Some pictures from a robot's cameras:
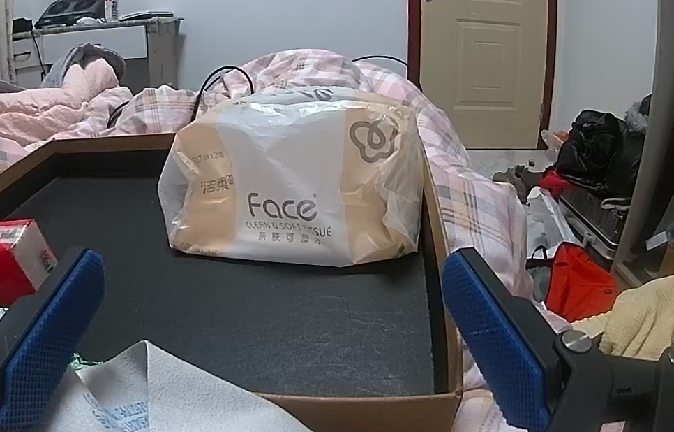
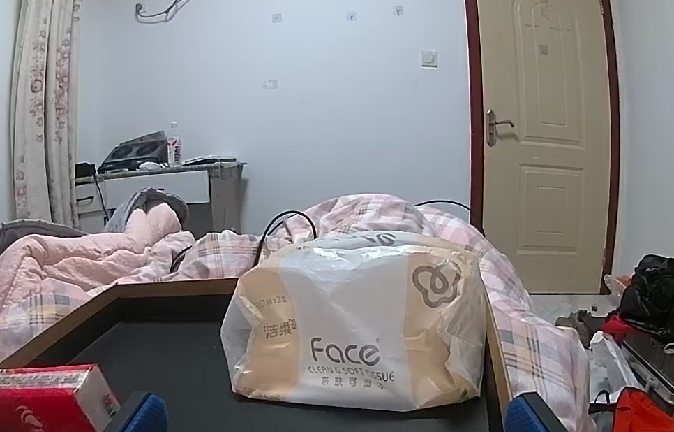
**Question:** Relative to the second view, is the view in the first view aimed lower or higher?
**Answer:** lower

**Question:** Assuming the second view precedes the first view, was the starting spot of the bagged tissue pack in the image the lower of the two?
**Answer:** yes

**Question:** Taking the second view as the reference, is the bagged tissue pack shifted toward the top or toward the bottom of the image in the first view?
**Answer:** toward the top

